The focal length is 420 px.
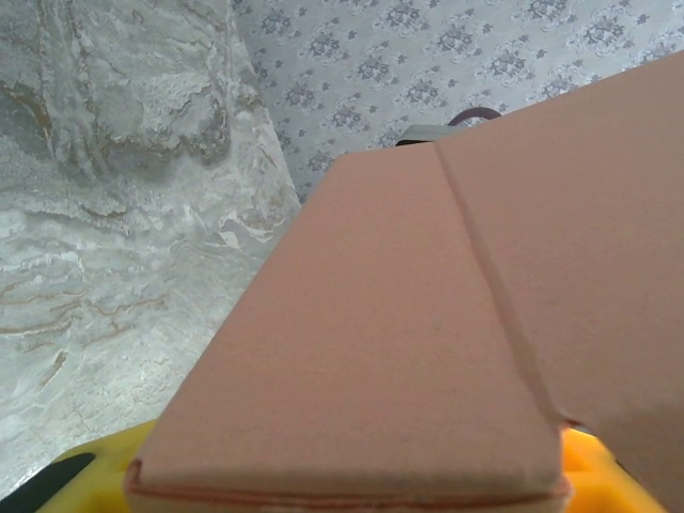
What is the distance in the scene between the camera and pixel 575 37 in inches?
22.51

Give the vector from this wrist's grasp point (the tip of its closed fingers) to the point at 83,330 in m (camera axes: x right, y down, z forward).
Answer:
(-0.180, 0.015, 0.188)

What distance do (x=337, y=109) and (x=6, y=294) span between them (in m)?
0.54

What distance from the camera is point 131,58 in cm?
38.1

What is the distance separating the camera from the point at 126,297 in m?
0.32

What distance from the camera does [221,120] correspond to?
19.98 inches

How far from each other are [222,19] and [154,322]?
435mm

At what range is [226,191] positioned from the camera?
48.5 cm

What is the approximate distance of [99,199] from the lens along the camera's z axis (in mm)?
317

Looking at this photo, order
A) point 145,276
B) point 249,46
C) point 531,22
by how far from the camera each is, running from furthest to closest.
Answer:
point 249,46 > point 531,22 > point 145,276

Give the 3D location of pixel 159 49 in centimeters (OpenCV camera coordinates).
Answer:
(-19.0, -21.1, 42.2)

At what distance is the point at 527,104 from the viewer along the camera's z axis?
61.5 cm

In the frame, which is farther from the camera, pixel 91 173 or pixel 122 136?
pixel 122 136

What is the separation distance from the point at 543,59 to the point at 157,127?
0.52 m

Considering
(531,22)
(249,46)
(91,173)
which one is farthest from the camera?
(249,46)

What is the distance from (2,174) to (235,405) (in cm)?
28.1

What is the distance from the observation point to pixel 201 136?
0.46 meters

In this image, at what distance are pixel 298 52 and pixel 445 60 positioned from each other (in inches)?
8.93

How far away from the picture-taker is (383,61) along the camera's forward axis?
638 mm

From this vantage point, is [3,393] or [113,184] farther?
[113,184]

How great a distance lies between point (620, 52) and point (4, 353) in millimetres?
735

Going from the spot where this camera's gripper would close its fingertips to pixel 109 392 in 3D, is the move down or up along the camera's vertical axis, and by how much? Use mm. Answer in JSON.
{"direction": "down", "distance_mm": 60}

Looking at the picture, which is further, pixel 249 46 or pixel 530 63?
pixel 249 46

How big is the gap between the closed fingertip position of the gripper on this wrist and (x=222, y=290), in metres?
0.37

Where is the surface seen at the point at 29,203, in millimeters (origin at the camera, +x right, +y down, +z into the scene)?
(-203, -34, 265)

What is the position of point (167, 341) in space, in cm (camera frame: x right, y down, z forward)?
(-15.1, 7.1, 35.0)

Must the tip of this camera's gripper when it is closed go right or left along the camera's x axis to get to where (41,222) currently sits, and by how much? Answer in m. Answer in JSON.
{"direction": "left", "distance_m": 0.200}
